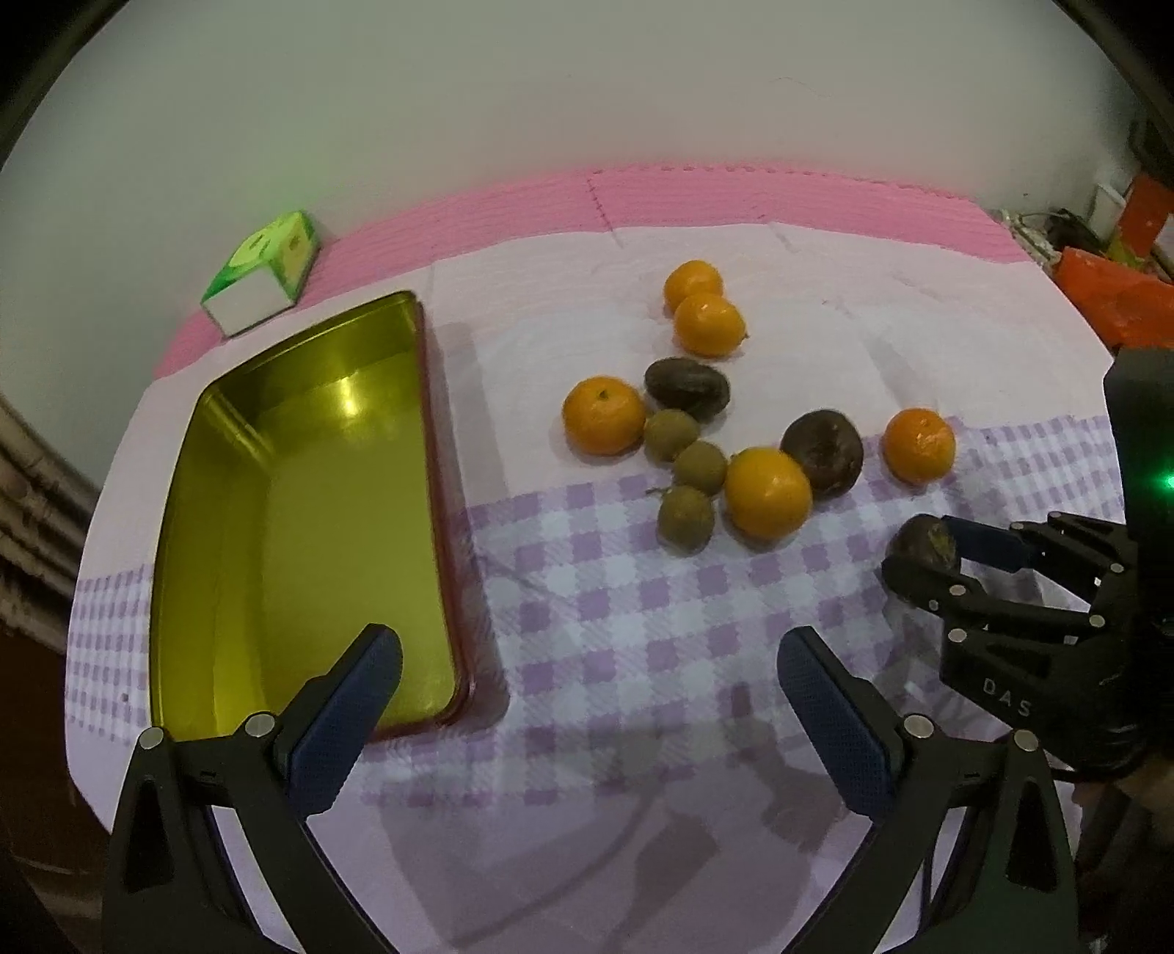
1. The orange fruit seen at <605, 412> — how wide is it in reality, in cm?
3.8 cm
2. How much distance separates the camera from the small round brown-green fruit seen at <825, 445>, in cm?
18.2 cm
3. How far does the wrinkled dark-brown round fruit seen at <687, 385> extend at its longest, in cm?
4.2 cm
4. What depth would a depth sensor at the camera report for the orange fruit seen at <605, 412>, in cm?
19.8 cm
5. I'd like the distance from the camera to the wrinkled dark-brown round fruit seen at <687, 385>. Measure in cm.
20.1 cm
